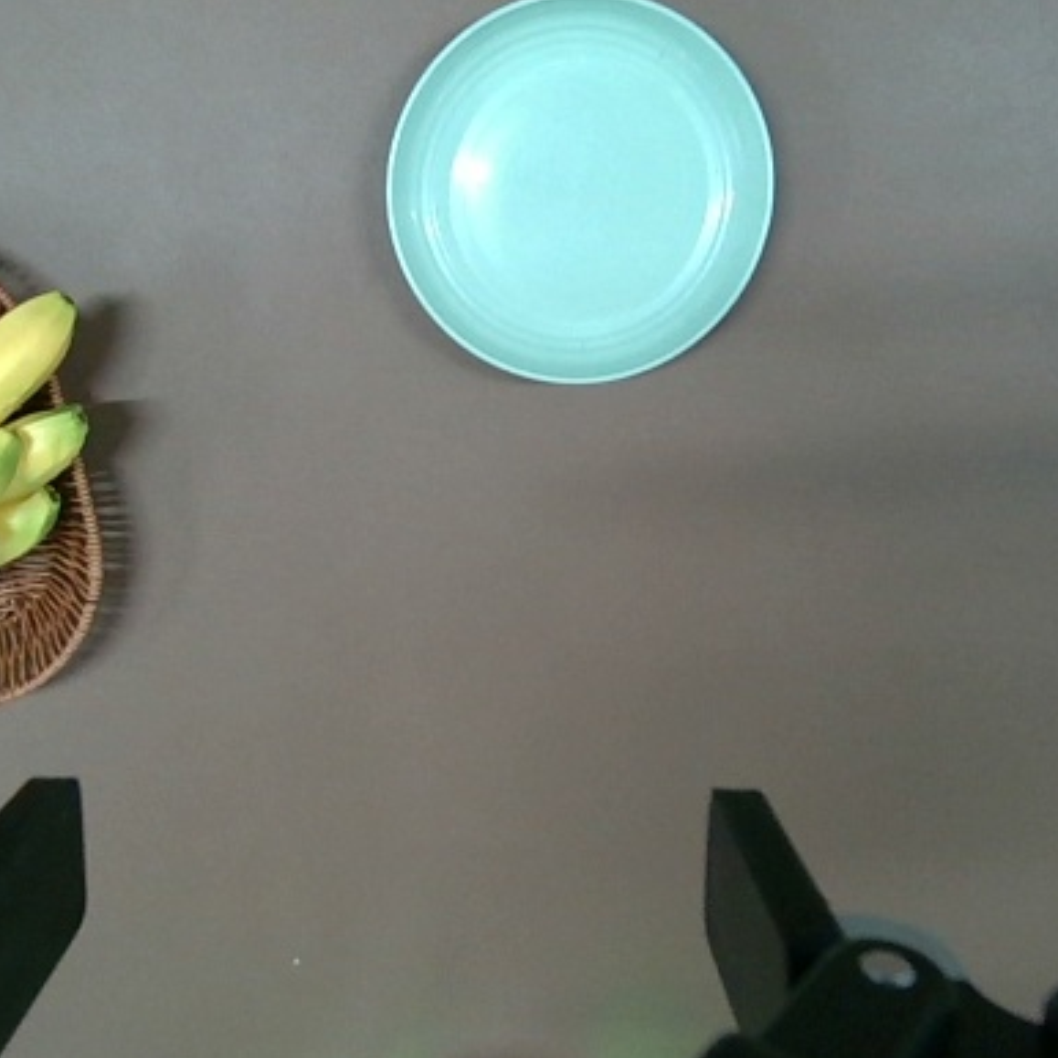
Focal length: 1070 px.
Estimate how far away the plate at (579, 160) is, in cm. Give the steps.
Actual size ~ 19.8 cm
Edge pixels: (387, 186), (771, 186)
Size in the image = 771 - 387 = 384 px
Depth = focal length * actual size / size in the image = 1070 * 19.8 / 384 = 55.2 cm
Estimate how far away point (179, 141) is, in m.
0.575
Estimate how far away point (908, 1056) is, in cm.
9.3
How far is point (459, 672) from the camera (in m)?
0.634
